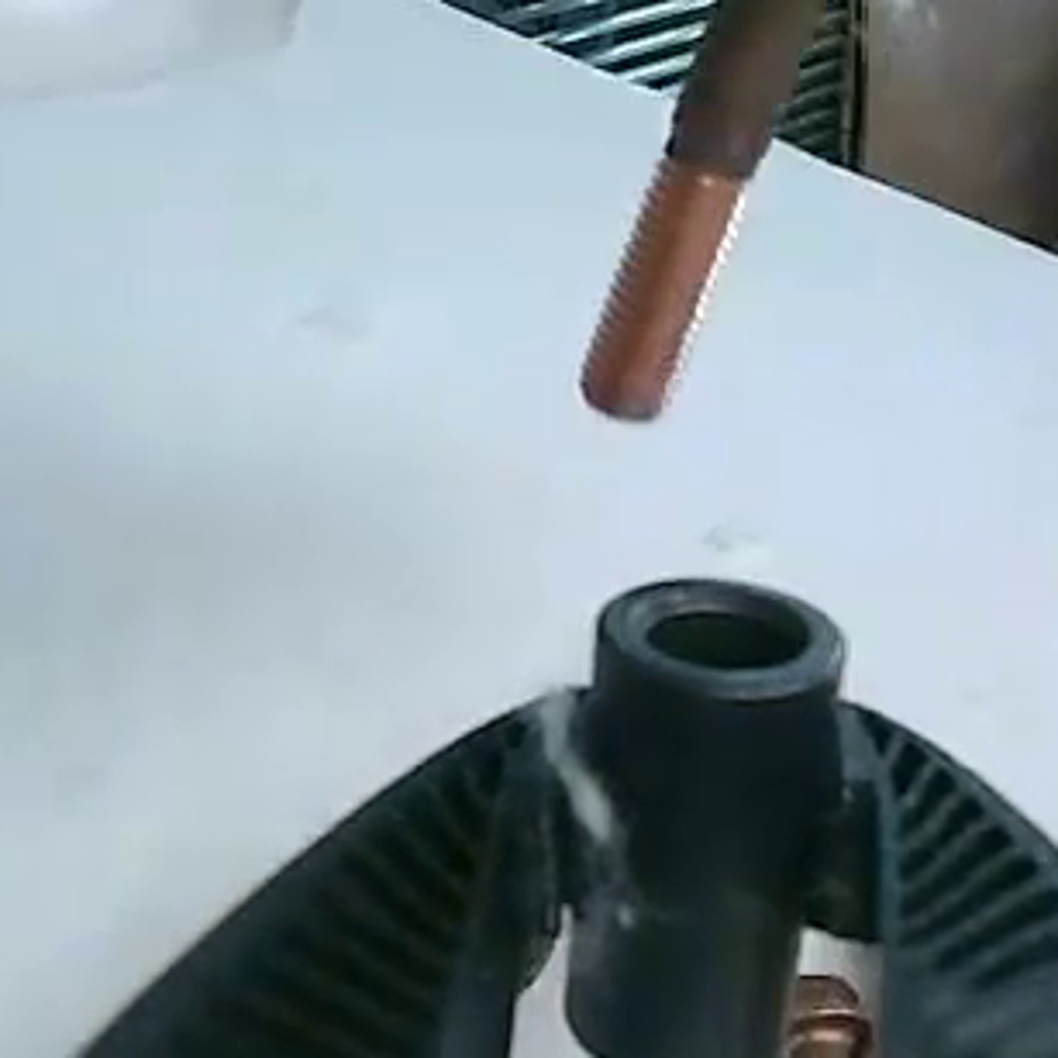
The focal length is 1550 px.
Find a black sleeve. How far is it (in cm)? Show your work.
Pixel: (711, 818)
Edge pixels: (565, 797), (828, 869)
Size in the image = √((828 − 565)² + (869 − 797)²) = 273 px
Real size ≈ 2.1 cm
Depth = focal length × real size / size in the image = 1550 × 2.1 / 273 = 11.9 cm
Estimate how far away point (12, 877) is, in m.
0.251
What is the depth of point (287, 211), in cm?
44.4
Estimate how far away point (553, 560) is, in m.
0.334
